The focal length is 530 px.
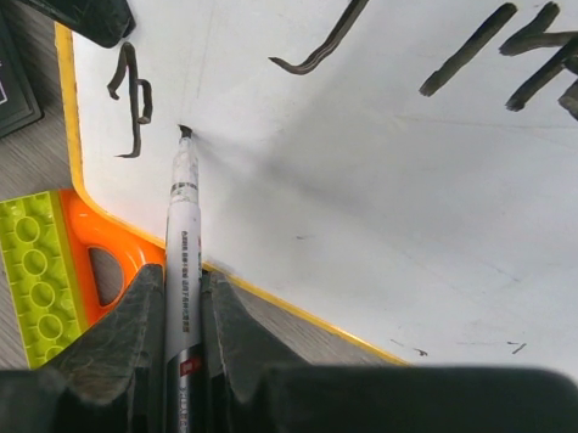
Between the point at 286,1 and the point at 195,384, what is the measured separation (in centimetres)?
8.9

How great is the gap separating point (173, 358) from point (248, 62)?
7.9 centimetres

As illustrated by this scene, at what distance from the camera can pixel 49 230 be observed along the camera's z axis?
0.236 m

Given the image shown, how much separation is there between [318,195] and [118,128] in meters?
0.075

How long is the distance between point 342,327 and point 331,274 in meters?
0.042

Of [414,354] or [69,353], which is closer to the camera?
[69,353]

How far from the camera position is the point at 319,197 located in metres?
0.176

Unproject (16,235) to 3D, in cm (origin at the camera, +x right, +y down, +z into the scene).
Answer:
(-12.9, 0.9, 23.1)

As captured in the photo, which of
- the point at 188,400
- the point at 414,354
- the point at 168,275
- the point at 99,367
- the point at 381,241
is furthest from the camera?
the point at 414,354

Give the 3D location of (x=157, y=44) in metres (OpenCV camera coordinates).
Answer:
(-0.038, -0.050, 0.148)

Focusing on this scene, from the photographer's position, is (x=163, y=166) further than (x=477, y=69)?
Yes

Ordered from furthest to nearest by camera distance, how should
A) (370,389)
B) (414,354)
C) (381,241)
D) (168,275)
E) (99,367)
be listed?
(414,354)
(381,241)
(168,275)
(99,367)
(370,389)

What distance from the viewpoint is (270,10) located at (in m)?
0.127

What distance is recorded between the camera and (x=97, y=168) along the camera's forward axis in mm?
210

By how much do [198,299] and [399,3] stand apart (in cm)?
8.1

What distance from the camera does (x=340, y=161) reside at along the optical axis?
16.0 cm

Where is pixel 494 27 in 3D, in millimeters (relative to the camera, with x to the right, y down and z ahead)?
(40, -38, 114)

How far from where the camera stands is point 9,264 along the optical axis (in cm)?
23.4

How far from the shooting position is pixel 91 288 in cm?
25.4

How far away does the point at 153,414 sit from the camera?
9.4 cm

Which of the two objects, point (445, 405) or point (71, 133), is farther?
point (71, 133)

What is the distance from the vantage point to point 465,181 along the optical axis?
0.490 feet

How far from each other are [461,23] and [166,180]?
0.120 meters
